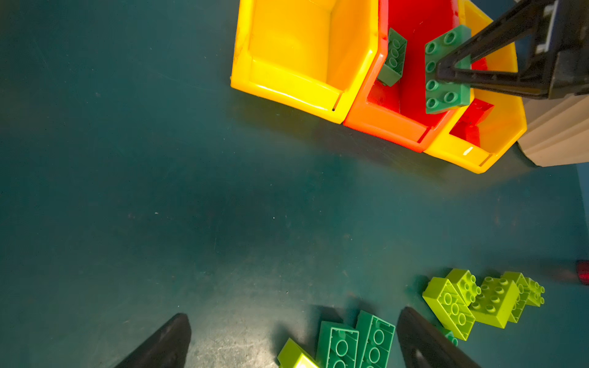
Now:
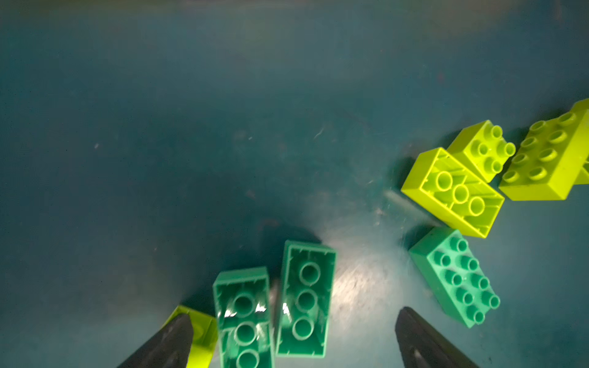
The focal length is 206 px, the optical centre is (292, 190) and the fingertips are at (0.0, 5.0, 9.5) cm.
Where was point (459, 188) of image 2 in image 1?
[454, 305]
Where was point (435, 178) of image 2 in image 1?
[444, 296]
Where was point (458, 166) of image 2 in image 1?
[455, 292]
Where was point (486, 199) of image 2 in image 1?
[466, 316]
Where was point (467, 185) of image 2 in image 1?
[458, 305]
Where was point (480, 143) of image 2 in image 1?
[465, 282]
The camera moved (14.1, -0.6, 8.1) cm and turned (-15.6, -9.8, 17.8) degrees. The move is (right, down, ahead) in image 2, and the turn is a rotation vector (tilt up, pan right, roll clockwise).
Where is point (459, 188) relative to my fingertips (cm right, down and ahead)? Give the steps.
Same point in image 1: (454, 305)
Lens distortion: small
Corrected for the turn = (454, 305) rotated by (15.6, 9.8, -17.8) degrees = (526, 191)
Shift in x = 526 - 459 = 67 px
Pixels from centre = 526 - 292 = 234 px
Depth = (focal length · move right - pixels from centre · move ahead) / shift = (206 · 14.1 - 234 · 8.1) / 67 = (2904.6 - 1895.4) / 67 = 1009.2 / 67 = 15.1 cm
Right of the camera = (x - centre x) · depth / focal length = (459 - 292) · 15.1 / 206 = 12.2 cm
Down from the camera = (y - centre y) · depth / focal length = (188 - 190) · 15.1 / 206 = -0.1 cm
From the fingertips = (right, down, depth) - fingertips = (12.2, -0.1, 15.1) - (0.0, 5.0, 9.5) = (12.2, -5.1, 5.6) cm
Between the fingers? no
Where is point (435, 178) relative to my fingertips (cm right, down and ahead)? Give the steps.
Same point in image 1: (444, 296)
Lens distortion: small
Corrected for the turn = (444, 296) rotated by (15.6, 9.8, -17.8) degrees = (512, 185)
Shift in x = 512 - 435 = 77 px
Pixels from centre = 512 - 292 = 220 px
Depth = (focal length · move right - pixels from centre · move ahead) / shift = (206 · 14.1 - 220 · 8.1) / 77 = (2904.6 - 1782) / 77 = 1122.6 / 77 = 14.6 cm
Right of the camera = (x - centre x) · depth / focal length = (435 - 292) · 14.6 / 206 = 10.1 cm
Down from the camera = (y - centre y) · depth / focal length = (178 - 190) · 14.6 / 206 = -0.9 cm
From the fingertips = (right, down, depth) - fingertips = (10.1, -0.9, 14.6) - (0.0, 5.0, 9.5) = (10.1, -5.9, 5.1) cm
Between the fingers? no
